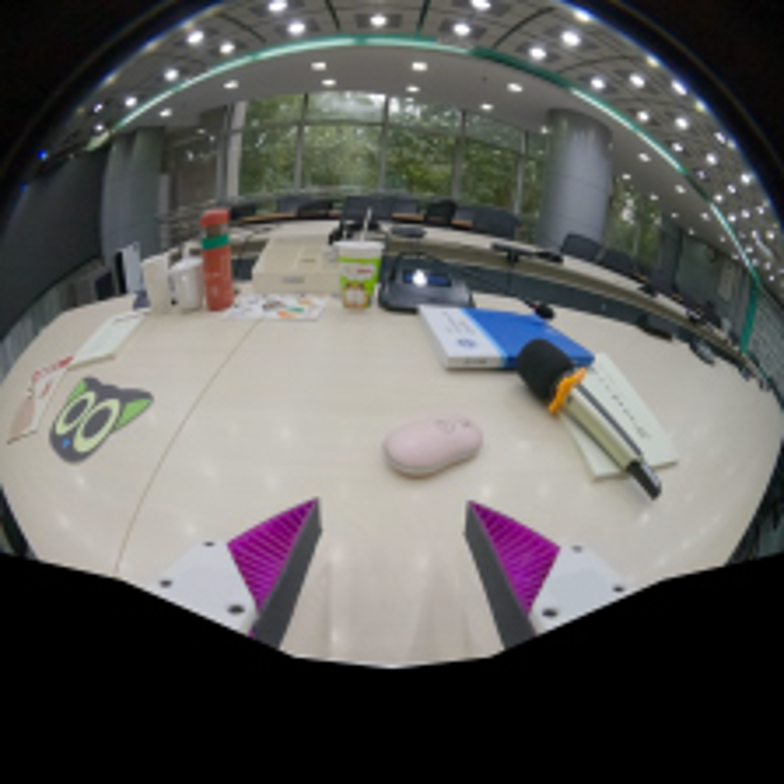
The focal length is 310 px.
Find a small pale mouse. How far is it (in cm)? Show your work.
Position in the image: (432, 446)
Endpoints: (426, 421), (442, 467)
Size in the image = √((442 - 426)² + (467 - 421)²) = 49 px
Actual size ≈ 4.6 cm
Distance from the camera = focal length × actual size / size in the image = 310 × 4.6 / 49 = 29.1 cm
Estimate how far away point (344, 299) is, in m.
0.559
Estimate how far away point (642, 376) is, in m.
0.517
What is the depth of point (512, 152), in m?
3.796
